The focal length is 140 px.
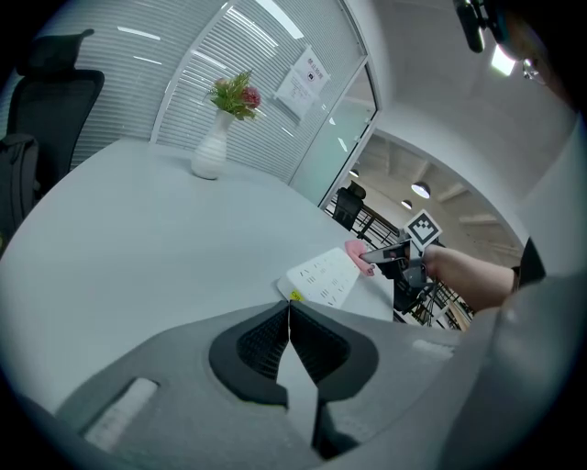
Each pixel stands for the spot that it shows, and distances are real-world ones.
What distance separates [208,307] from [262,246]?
14.1cm

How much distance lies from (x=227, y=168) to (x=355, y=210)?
170.5 centimetres

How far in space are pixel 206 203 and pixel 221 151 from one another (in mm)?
199

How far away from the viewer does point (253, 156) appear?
891 mm

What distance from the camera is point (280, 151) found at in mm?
1025

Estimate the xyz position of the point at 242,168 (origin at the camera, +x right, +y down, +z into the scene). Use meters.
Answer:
(-0.299, -0.377, 0.751)

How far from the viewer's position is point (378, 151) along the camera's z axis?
10.306 ft

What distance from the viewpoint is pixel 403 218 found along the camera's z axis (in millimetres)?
3424

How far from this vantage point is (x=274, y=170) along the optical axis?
3.627 ft

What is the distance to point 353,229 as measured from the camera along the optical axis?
210.2 centimetres

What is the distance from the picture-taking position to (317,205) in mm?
2119

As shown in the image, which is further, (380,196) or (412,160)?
(380,196)

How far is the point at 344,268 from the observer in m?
0.268

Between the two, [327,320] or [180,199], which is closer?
[327,320]

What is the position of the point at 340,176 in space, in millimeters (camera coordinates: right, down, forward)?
(732, -851, 1981)

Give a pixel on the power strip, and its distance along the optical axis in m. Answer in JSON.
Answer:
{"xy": [323, 276], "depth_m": 0.207}

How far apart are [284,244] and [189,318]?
0.701 feet

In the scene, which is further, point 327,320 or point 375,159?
point 375,159
